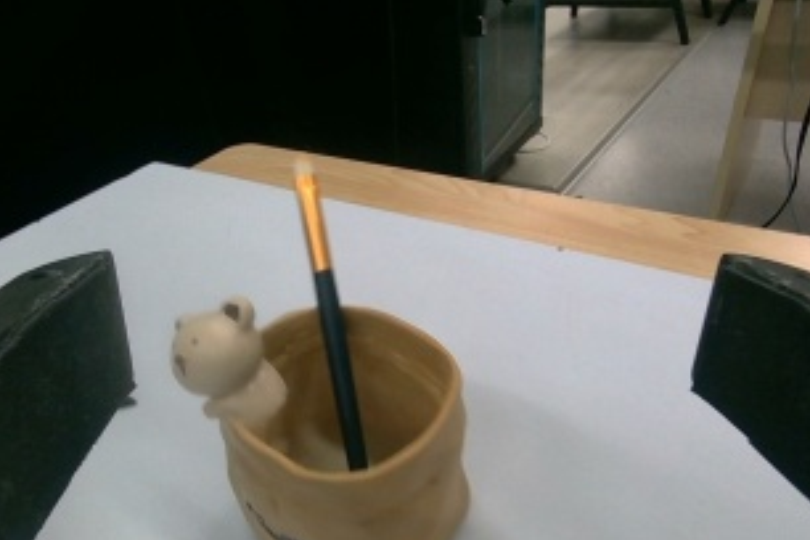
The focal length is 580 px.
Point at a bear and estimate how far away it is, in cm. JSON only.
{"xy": [223, 369], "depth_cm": 16.0}
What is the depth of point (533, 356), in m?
0.28
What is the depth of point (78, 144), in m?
1.15
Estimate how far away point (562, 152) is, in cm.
206.7
